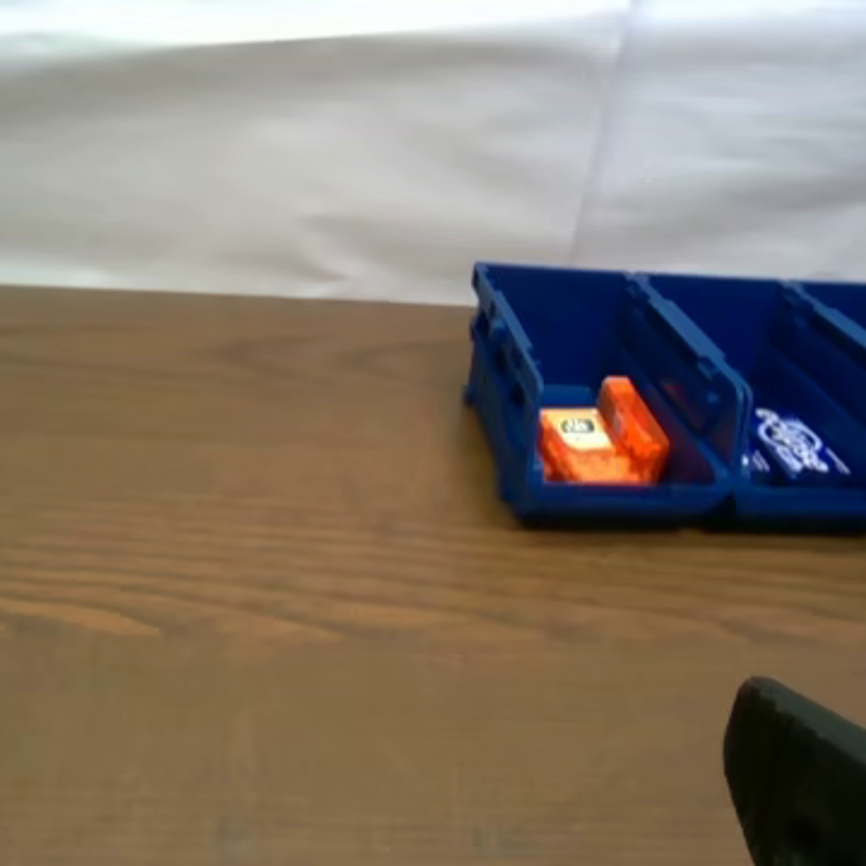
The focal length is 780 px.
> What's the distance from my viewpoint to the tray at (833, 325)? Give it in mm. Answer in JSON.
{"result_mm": 423}
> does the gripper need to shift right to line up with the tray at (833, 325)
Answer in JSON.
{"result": true}
